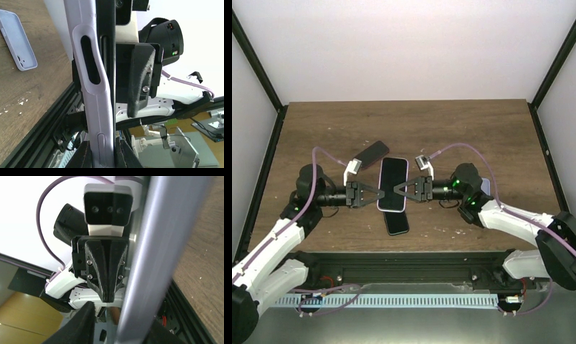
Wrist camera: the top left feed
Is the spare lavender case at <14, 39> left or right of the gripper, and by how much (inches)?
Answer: 8.9 in left.
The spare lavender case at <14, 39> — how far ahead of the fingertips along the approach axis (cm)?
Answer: 35.9 cm.
